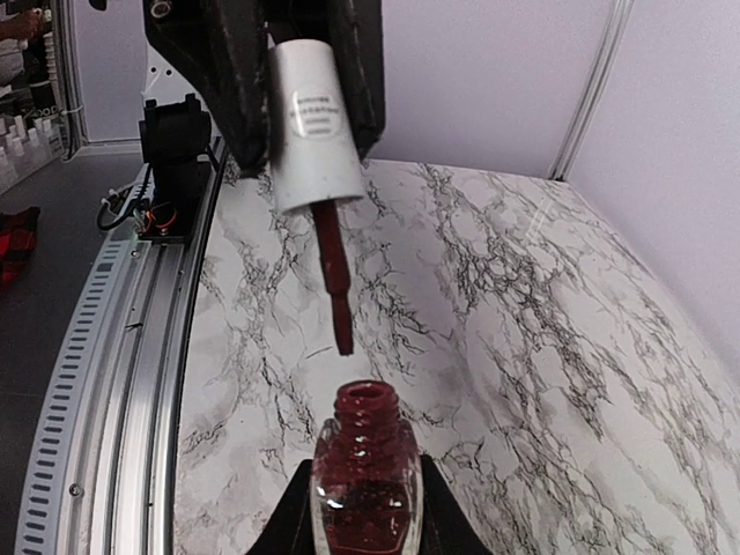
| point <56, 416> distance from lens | 257 mm |
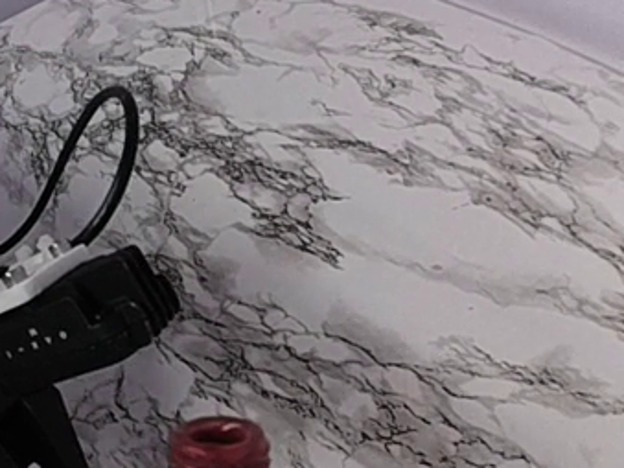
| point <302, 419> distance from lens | 296 mm |
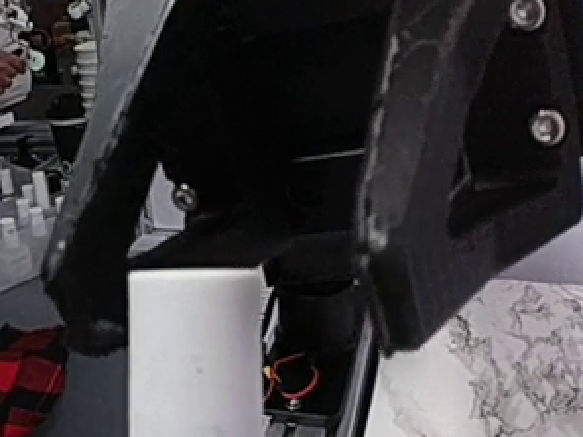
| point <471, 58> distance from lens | 88 mm |
